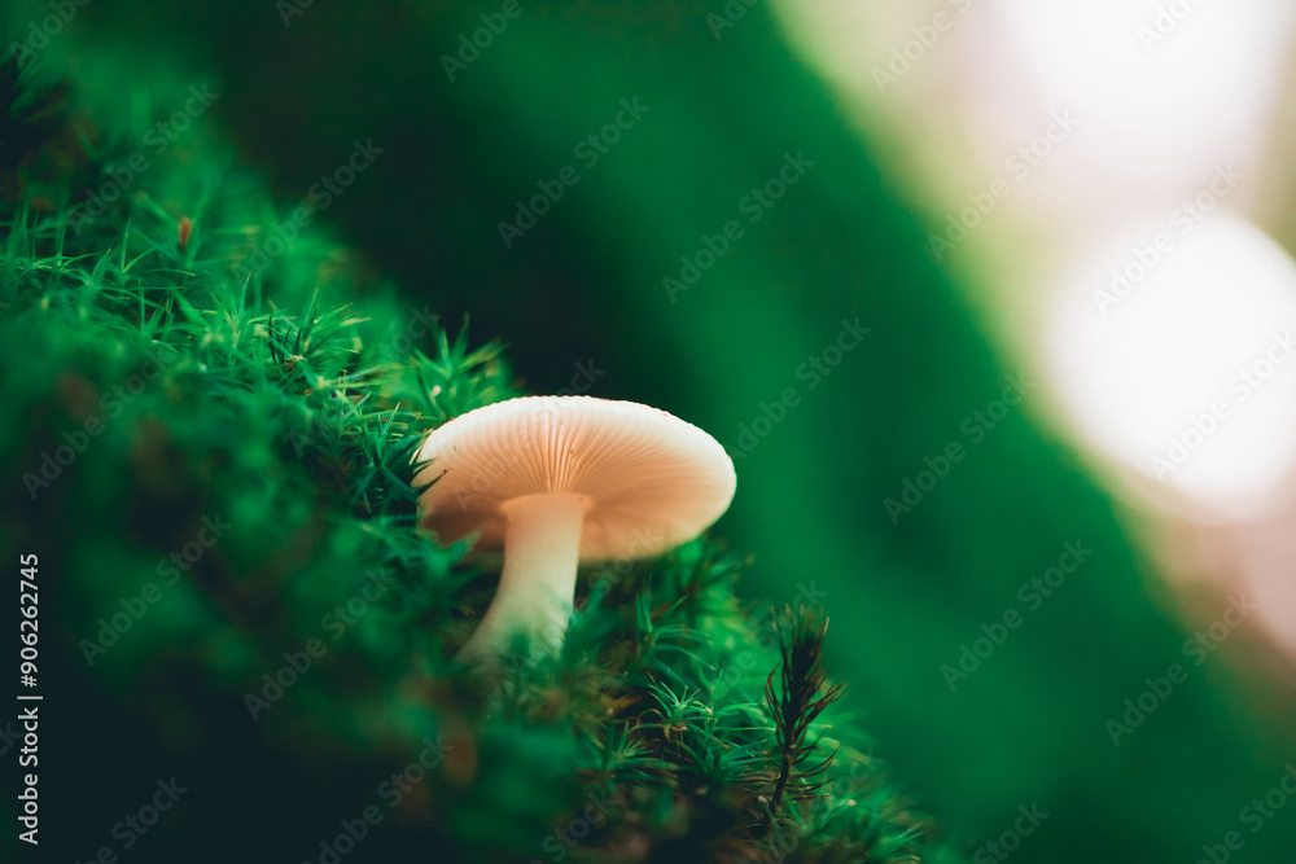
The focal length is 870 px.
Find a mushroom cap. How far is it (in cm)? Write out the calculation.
Position in the image: (578, 459)
Opposite edges: (417, 461), (736, 482)
Size in pixels = √((736 − 417)² + (482 − 461)²) = 320 px
Real size ≈ 3.9 cm
Depth = focal length × real size / size in pixels = 870 × 3.9 / 320 = 10.6 cm
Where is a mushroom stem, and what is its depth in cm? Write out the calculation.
Position in the image: (533, 575)
Opposite edges: (504, 654), (564, 492)
Size in pixels = √((564 − 504)² + (654 − 492)²) = 173 px
Real size ≈ 2.1 cm
Depth = focal length × real size / size in pixels = 870 × 2.1 / 173 = 10.6 cm
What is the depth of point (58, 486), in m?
0.074
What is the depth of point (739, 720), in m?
0.107
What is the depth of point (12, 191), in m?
0.102
